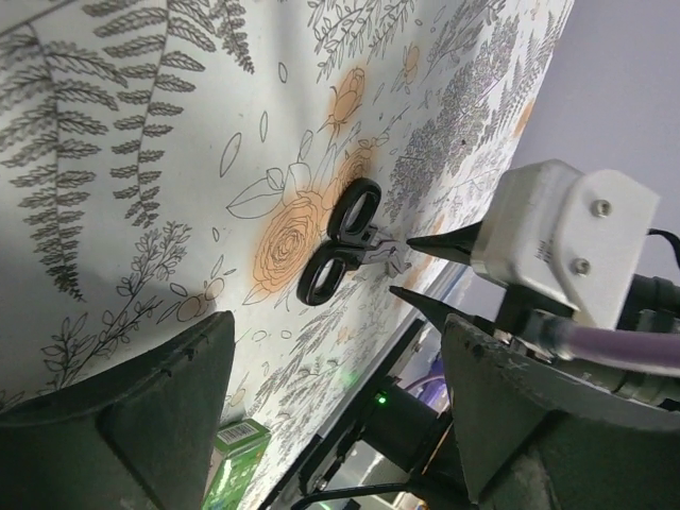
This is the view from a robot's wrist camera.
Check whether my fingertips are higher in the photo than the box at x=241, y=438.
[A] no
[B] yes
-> B
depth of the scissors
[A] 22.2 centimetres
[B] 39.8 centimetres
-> A
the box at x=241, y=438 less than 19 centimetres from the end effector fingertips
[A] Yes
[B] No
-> A
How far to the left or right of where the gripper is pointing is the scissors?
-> right by 1.1 centimetres
